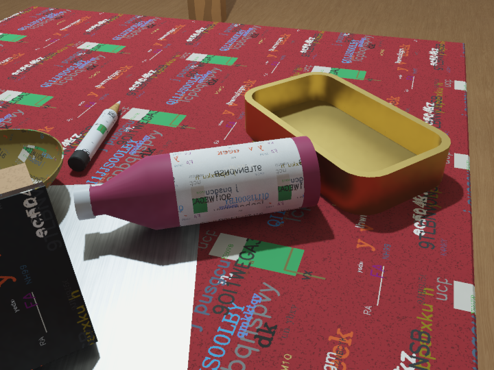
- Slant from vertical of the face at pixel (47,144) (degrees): 34
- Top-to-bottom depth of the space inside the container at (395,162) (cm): 3
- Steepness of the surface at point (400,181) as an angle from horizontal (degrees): 90
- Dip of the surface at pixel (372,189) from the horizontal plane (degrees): 90
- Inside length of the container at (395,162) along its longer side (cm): 20
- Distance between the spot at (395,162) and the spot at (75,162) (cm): 33
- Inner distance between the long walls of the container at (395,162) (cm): 11
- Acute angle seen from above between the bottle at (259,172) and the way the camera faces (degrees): 79
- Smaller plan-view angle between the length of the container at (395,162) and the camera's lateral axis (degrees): 59
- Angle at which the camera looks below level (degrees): 36
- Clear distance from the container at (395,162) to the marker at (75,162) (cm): 16
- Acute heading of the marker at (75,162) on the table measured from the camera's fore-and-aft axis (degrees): 7
